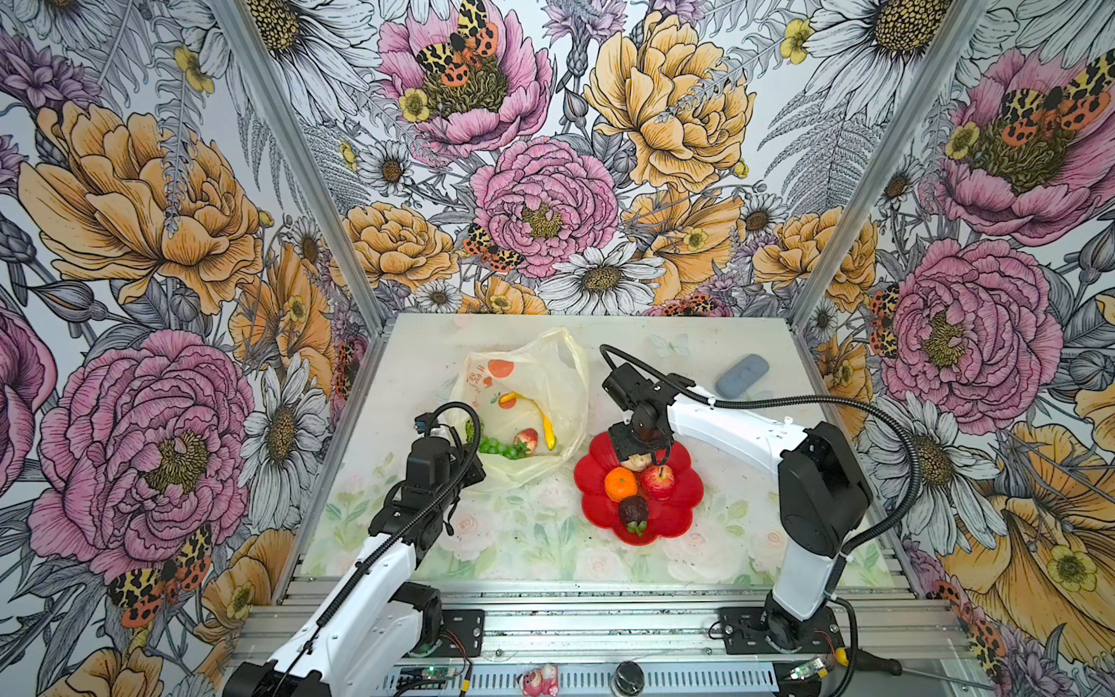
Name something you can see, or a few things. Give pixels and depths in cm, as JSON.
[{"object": "black round knob", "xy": [629, 678], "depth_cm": 62.8}, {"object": "grey-blue oval case", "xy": [734, 381], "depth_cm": 106.9}, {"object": "black screwdriver", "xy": [878, 663], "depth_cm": 70.7}, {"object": "pink white small object", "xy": [545, 681], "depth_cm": 68.6}]
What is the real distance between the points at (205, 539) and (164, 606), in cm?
9.4
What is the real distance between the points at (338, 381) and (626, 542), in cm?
78.0
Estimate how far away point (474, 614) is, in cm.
76.9
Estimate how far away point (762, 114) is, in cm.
86.9
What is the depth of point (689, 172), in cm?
95.6
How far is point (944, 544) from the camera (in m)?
0.794
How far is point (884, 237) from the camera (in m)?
0.941
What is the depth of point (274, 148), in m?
0.846
